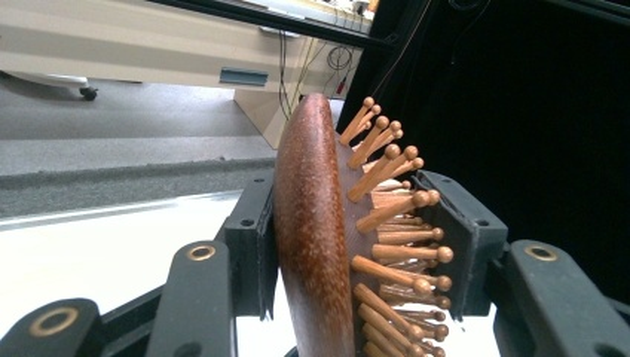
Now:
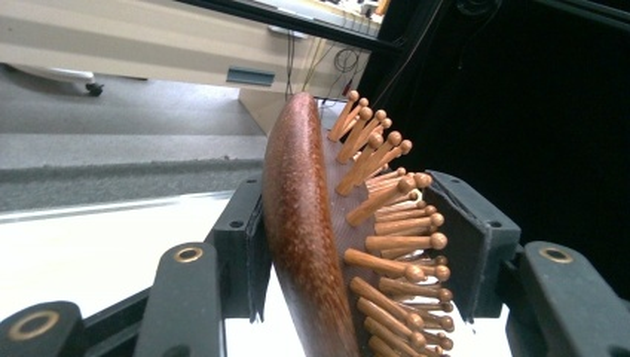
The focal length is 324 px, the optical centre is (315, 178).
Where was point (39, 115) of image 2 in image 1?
[33, 120]
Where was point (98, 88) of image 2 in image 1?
[92, 92]
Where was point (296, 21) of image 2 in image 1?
[287, 21]
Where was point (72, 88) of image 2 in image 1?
[66, 93]
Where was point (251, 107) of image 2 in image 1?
[246, 108]
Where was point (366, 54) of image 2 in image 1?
[358, 51]
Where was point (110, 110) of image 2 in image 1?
[105, 114]
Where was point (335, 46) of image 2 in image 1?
[327, 45]
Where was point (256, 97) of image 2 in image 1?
[251, 97]
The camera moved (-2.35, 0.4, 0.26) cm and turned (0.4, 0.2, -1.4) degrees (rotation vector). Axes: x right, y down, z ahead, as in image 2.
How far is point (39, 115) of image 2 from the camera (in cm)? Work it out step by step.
In image 1: (33, 120)
Lens distortion: small
With the camera's turn undone = (33, 120) rotated by (-0.4, -0.2, 1.4) degrees = (33, 115)
Disparity in x = 33 - 39 = -6 px, too small to triangulate
Depth by eye: about 129.1 cm
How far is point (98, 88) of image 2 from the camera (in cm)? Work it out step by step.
In image 1: (92, 92)
Lens distortion: small
With the camera's turn undone = (92, 92) rotated by (-0.4, -0.2, 1.4) degrees = (93, 89)
Disparity in x = 93 - 98 = -5 px, too small to triangulate
Depth by eye: about 152.0 cm
